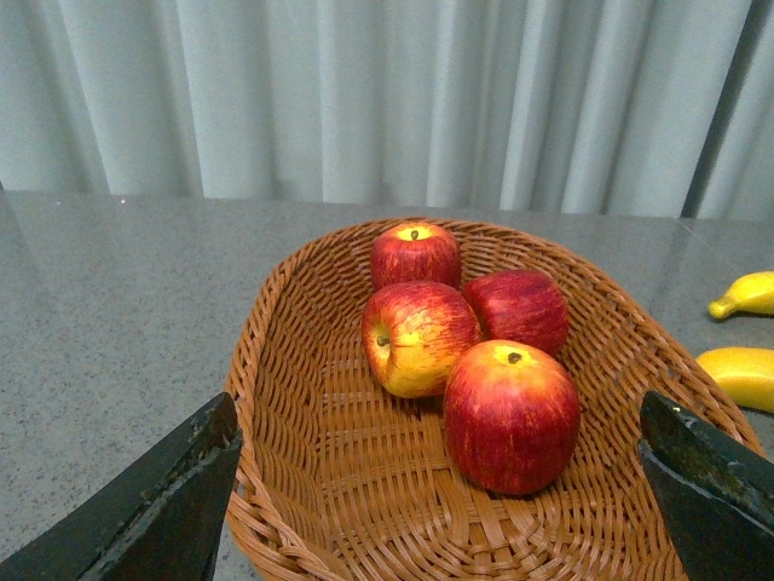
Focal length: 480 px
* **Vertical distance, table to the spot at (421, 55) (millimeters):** 182
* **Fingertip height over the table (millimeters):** 152
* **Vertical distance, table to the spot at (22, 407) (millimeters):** 0
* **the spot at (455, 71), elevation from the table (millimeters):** 168
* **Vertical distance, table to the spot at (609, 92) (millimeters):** 151
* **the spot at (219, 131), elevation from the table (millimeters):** 90
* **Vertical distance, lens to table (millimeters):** 221
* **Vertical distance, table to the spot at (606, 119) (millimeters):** 120
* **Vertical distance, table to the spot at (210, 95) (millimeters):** 133
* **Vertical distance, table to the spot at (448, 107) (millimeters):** 127
